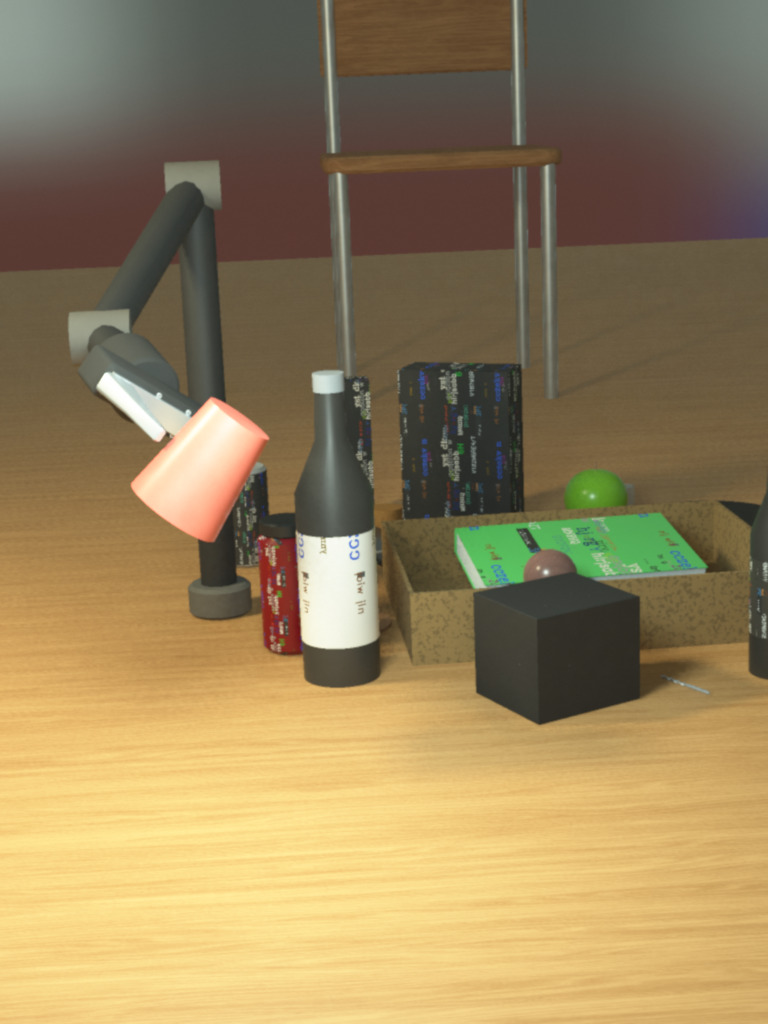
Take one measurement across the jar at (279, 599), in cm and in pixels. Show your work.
Real span: about 14.4 cm
Endpoints: (275, 514), (283, 654)
Span in the image = sqrt((283 - 275)^2 + (654 - 514)^2) = 140 px
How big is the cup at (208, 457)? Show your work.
Real span: about 10.8 cm
Endpoints: (167, 520), (238, 413)
Span in the image = sqrt((238 - 167)^2 + (520 - 413)^2) = 128 px
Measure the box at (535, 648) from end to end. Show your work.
Real span: about 15.2 cm
Endpoints: (475, 650), (639, 646)
Span in the image = sqrt((639 - 475)^2 + (650 - 646)^2) = 164 px
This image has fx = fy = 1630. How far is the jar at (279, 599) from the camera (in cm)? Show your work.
Distance from the camera = focal length * real span / span in the image = 1630 * 14.4 / 140 = 167.7 cm
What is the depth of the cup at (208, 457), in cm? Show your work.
Distance from the camera = focal length * real span / span in the image = 1630 * 10.8 / 128 = 137.5 cm
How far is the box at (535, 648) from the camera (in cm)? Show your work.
Distance from the camera = focal length * real span / span in the image = 1630 * 15.2 / 164 = 151.1 cm
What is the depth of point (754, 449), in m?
2.559
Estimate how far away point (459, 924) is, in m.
1.109
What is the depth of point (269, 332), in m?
4.172
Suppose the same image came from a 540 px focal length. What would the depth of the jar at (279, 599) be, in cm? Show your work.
Distance from the camera = focal length * real span / span in the image = 540 * 14.4 / 140 = 55.5 cm
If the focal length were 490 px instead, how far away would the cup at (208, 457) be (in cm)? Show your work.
Distance from the camera = focal length * real span / span in the image = 490 * 10.8 / 128 = 41.3 cm
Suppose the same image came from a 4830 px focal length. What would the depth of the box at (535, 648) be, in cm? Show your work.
Distance from the camera = focal length * real span / span in the image = 4830 * 15.2 / 164 = 447.7 cm
